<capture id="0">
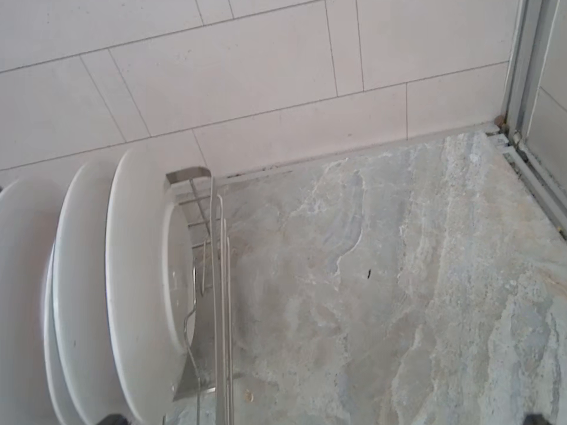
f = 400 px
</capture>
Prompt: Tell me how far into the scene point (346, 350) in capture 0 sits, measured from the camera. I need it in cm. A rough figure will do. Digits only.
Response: 37

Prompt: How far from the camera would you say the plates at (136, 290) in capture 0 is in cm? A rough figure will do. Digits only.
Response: 25

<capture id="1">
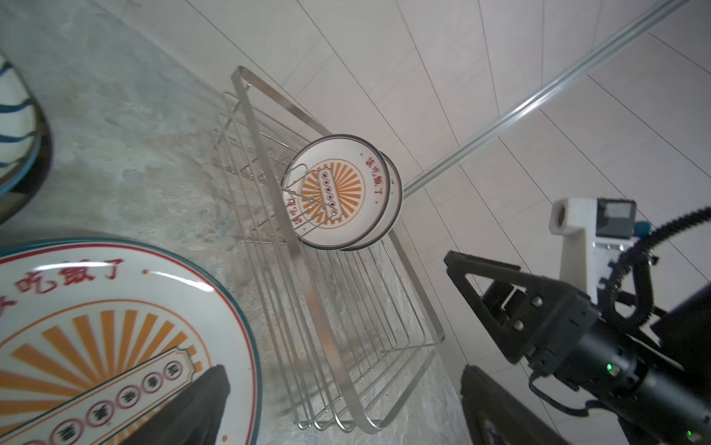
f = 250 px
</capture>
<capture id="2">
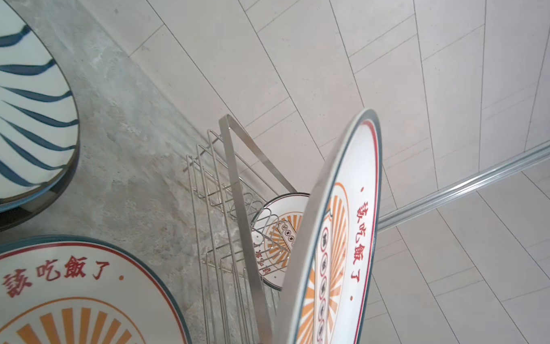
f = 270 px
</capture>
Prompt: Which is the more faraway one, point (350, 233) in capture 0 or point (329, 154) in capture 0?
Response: point (329, 154) in capture 0

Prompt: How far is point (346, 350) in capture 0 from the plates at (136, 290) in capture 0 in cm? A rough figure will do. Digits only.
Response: 21

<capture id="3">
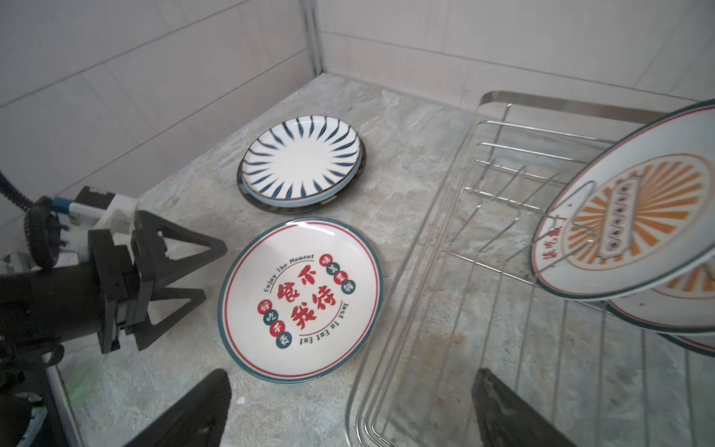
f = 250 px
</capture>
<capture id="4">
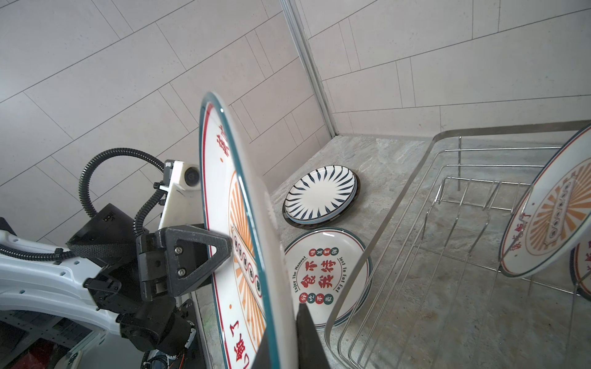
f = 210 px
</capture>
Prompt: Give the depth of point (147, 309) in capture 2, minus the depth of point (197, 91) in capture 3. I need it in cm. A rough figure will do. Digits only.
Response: -30

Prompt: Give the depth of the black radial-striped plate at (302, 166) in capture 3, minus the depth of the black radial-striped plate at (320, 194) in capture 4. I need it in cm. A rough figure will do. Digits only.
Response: -14

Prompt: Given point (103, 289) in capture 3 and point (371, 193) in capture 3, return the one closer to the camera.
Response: point (103, 289) in capture 3

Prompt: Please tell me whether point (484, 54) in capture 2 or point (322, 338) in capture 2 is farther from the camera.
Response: point (484, 54) in capture 2

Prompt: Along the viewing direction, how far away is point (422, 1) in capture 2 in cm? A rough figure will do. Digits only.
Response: 54

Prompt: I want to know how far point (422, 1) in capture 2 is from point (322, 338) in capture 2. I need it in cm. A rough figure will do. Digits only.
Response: 58

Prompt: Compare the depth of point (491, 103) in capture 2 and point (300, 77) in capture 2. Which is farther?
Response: point (491, 103) in capture 2

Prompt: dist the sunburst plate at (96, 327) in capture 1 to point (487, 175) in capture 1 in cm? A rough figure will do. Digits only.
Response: 92

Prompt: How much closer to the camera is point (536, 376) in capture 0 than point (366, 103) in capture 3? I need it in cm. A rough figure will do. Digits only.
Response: 25

